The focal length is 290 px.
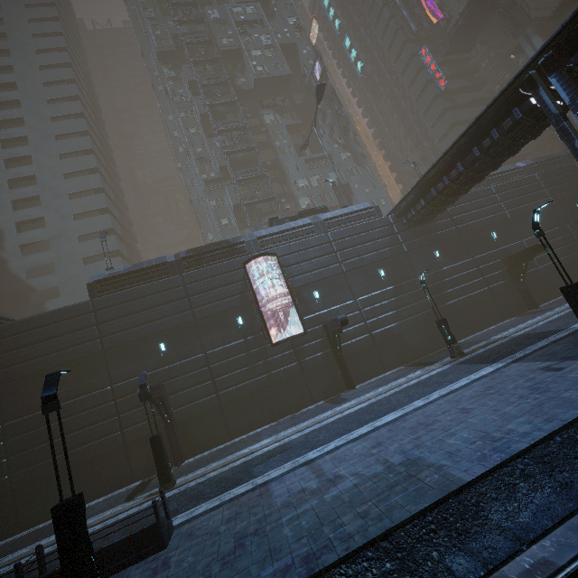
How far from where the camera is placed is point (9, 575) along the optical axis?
10.6m

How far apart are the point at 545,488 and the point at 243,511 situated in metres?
7.65

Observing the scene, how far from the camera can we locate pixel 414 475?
7.16 m

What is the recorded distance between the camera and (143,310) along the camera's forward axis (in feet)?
65.8

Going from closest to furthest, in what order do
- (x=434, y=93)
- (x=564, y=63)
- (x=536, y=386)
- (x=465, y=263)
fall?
(x=536, y=386), (x=564, y=63), (x=465, y=263), (x=434, y=93)

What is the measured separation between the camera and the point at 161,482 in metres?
13.5

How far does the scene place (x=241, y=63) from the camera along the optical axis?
145 ft

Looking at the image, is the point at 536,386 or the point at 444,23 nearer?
the point at 536,386

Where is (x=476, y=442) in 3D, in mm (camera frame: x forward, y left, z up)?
(7602, -4929, -4026)

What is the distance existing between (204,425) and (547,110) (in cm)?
2520

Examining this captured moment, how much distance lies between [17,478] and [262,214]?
3191cm

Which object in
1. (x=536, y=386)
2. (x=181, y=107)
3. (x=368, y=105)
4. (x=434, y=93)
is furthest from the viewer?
(x=368, y=105)

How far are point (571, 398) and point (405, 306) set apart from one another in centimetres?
1570

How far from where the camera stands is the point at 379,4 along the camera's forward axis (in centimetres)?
5259

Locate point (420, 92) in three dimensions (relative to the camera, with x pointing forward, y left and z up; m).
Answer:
(50.69, -23.05, 34.45)

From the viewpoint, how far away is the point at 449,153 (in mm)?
18875

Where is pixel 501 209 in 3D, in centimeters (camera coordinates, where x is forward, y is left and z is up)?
(2772, -2040, 767)

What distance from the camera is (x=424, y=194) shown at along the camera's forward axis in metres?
22.0

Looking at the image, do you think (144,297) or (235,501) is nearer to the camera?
(235,501)

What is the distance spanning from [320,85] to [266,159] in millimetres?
16286

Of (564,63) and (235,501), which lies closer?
(235,501)

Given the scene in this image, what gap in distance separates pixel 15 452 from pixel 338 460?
19385 millimetres

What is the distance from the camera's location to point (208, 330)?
20.5 meters
